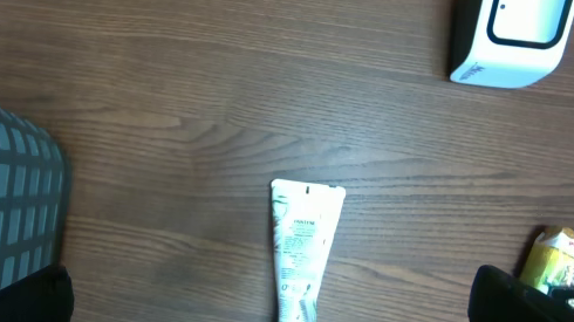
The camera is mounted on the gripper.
Q: Depth reading at the spot at (498, 95)? (in centimeters)
A: 43.6 centimeters
Q: From the camera, how far is the spot at (505, 7)? (in centimeters)
A: 36.5 centimeters
Q: Length of the straight line joining the spot at (34, 213) and the spot at (32, 224)? (in centimeters)
A: 0.9 centimeters
Q: How do the spot at (233, 297) and the spot at (32, 224) compare, which is closer to the camera?
A: The spot at (32, 224)
Q: From the camera's point of view, is the spot at (34, 213) or the spot at (534, 80) farther away?
A: The spot at (534, 80)
